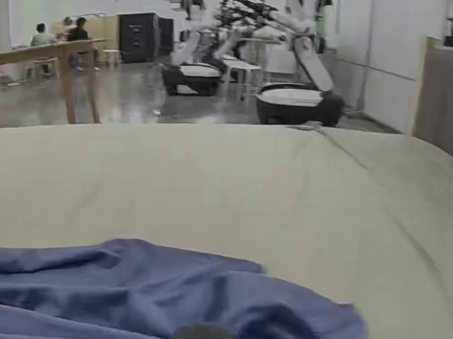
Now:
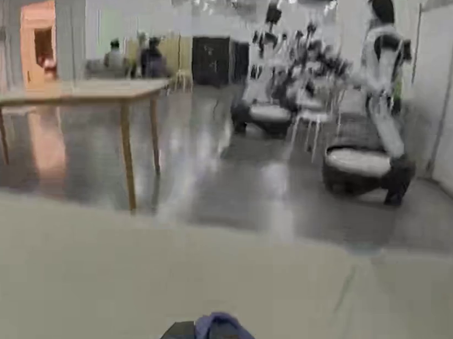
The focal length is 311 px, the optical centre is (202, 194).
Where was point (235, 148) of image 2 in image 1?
[169, 108]
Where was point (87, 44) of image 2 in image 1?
[11, 33]
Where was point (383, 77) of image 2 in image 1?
[307, 19]
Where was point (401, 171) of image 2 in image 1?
[331, 103]
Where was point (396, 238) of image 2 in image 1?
hidden
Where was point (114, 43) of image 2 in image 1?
[40, 26]
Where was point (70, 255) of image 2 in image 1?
[27, 155]
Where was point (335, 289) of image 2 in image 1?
[288, 148]
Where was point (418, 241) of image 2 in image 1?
hidden
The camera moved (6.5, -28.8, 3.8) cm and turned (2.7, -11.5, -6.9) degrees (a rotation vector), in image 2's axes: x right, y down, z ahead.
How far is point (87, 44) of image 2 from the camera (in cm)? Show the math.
In image 1: (11, 33)
Lens distortion: too large to triangulate
Depth by eye ≈ 612.8 cm
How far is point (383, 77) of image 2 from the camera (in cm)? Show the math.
In image 1: (307, 19)
Lens distortion: too large to triangulate
Depth by eye ≈ 178.7 cm
